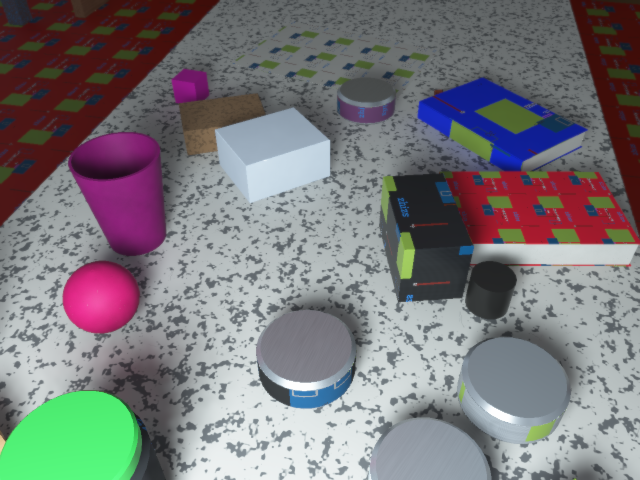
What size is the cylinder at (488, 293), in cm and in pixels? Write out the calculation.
Actual span ≈ 5.5 cm
Edge pixels: (481, 317), (498, 262)
Span in the image = √((498 − 481)² + (317 − 262)²) = 58 px
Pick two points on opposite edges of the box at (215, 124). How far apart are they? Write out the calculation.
Actual span ≈ 9.4 cm
Edge pixels: (183, 129), (254, 118)
Span in the image = √((254 − 183)² + (129 − 118)²) = 72 px
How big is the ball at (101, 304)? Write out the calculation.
Actual span ≈ 6.4 cm
Edge pixels: (101, 261), (101, 333)
Span in the image = 333 − 261 = 72 px
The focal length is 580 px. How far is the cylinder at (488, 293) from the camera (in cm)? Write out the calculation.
Distance = focal length × actual span / span in the image = 580 × 5.5 / 58 = 55.0 cm
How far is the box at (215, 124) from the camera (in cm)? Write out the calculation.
Distance = focal length × actual span / span in the image = 580 × 9.4 / 72 = 75.7 cm
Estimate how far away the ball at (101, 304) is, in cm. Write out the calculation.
Distance = focal length × actual span / span in the image = 580 × 6.4 / 72 = 51.6 cm
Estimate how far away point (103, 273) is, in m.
0.509
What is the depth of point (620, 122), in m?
2.068
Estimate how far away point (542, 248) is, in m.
0.592
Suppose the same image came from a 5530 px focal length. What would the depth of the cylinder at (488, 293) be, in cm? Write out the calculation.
Distance = focal length × actual span / span in the image = 5530 × 5.5 / 58 = 524.4 cm
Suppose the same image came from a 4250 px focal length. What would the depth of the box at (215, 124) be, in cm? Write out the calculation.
Distance = focal length × actual span / span in the image = 4250 × 9.4 / 72 = 554.9 cm
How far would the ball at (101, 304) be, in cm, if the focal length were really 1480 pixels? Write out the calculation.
Distance = focal length × actual span / span in the image = 1480 × 6.4 / 72 = 131.6 cm
